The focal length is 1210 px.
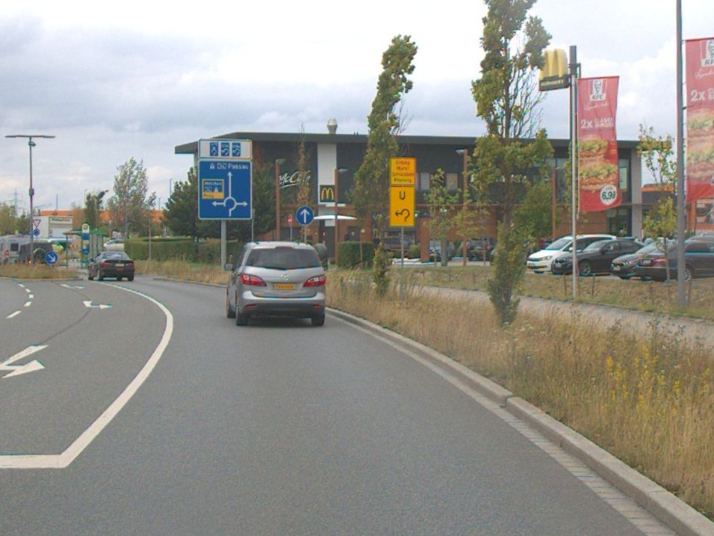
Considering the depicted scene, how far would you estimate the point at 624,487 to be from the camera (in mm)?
7702

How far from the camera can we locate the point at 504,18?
62.3ft

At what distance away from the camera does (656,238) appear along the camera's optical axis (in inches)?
1346

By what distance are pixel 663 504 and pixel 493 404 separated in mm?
4706

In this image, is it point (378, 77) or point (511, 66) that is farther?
point (378, 77)

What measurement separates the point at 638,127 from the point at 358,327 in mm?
14966

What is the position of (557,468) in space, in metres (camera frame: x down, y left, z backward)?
(1.32, -1.39, -8.39)

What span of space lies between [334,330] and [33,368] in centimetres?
818

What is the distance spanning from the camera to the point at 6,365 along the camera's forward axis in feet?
49.8

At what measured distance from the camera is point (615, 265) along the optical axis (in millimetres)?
47317

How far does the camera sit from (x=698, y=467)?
756 cm

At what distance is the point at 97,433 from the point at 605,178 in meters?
29.9

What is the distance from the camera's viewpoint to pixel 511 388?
12153mm

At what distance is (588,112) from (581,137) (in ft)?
2.53

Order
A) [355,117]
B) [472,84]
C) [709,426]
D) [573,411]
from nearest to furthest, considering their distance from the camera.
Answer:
[709,426]
[573,411]
[472,84]
[355,117]

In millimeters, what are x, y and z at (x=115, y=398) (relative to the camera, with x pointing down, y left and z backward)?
(1206, 2344, -11710)

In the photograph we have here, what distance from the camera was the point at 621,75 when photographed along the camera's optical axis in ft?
122

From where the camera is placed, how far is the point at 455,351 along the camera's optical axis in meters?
16.2

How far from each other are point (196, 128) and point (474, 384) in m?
43.1

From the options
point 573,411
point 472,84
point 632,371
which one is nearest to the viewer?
point 573,411

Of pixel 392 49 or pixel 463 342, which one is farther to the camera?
pixel 392 49

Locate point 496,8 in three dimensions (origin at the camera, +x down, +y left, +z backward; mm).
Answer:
(-3895, -2193, -18983)

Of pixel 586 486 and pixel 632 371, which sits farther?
pixel 632 371
